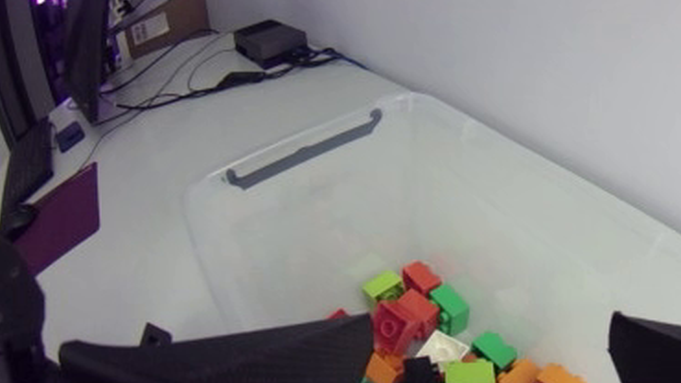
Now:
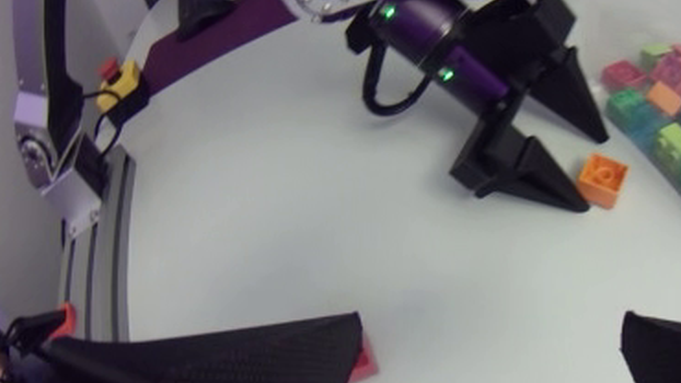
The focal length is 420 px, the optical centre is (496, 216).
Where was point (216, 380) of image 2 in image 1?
on the gripper
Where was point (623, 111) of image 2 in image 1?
out of view
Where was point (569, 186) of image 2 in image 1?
out of view
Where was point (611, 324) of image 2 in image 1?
out of view
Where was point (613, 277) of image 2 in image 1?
out of view
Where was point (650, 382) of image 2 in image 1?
on the gripper
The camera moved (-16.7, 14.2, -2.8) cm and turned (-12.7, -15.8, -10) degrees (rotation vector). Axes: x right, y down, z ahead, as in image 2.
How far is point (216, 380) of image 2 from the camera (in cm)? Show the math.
Match in image 1: it moves with the camera, so can't triangulate
Depth ≈ 5.2 cm
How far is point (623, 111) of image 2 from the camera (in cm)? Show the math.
Match in image 1: out of view, so can't triangulate
Depth ≈ 34.7 cm
